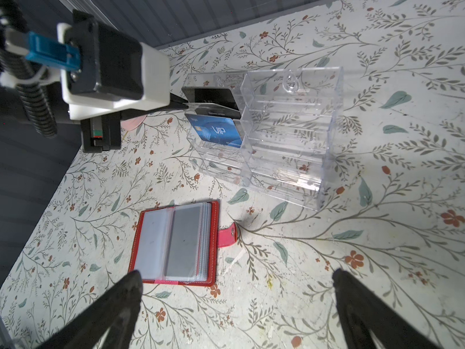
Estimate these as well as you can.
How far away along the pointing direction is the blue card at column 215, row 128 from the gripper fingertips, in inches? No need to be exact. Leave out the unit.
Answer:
7
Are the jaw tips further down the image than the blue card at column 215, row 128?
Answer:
yes
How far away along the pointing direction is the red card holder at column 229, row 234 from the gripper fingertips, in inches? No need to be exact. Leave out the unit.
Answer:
5
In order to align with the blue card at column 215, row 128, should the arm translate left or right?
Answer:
left
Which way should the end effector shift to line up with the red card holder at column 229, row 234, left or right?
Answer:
left
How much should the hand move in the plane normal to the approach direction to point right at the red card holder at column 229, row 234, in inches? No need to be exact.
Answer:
1 left, 4 down
